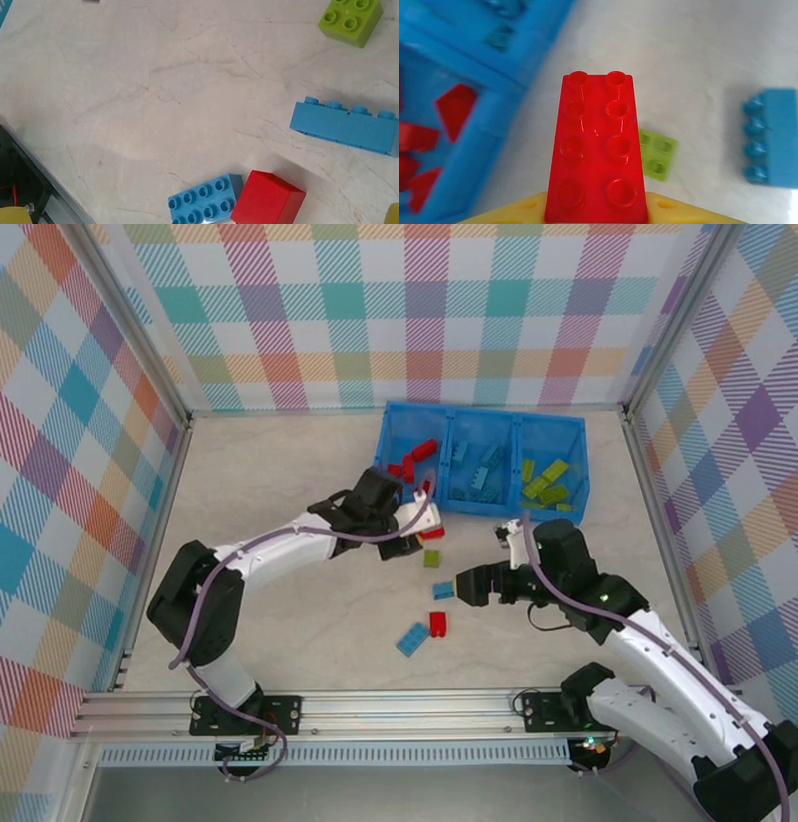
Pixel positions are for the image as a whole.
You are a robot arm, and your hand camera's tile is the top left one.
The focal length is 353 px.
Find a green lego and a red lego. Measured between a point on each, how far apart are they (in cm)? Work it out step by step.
Green lego: at (352, 16), depth ≈ 24.6 cm
Red lego: at (267, 206), depth ≈ 23.4 cm
Difference in the image plane ≈ 14.3 cm
Depth difference = 24.6 - 23.4 = 1.2 cm
Straight-line distance = √(difference in the image plane² + depth difference²) = √(14.3² + 1.2²) = 14.4 cm
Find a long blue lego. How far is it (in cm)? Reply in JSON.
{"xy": [347, 128], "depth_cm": 21.8}
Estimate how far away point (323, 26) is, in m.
0.256
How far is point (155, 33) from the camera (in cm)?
39.0
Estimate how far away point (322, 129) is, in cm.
22.7
